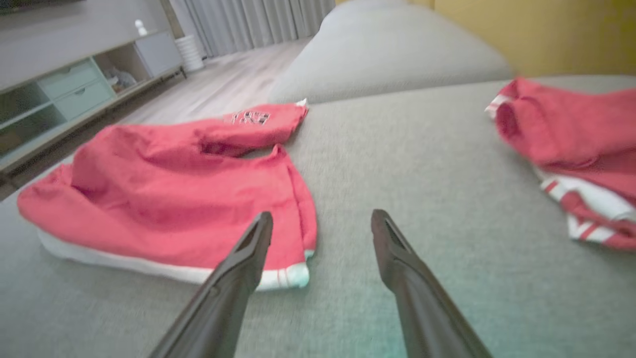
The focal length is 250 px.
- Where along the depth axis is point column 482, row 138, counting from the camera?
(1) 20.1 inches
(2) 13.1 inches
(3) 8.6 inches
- 3
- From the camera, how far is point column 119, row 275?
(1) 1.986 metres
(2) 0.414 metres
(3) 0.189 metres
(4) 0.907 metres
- 3
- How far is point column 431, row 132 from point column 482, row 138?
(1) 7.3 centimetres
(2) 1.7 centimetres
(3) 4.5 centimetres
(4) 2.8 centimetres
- 3
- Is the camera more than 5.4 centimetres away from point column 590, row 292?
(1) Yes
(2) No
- 1
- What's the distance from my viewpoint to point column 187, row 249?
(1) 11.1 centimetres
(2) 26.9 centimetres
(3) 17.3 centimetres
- 3
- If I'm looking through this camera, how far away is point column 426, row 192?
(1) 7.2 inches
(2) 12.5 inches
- 1
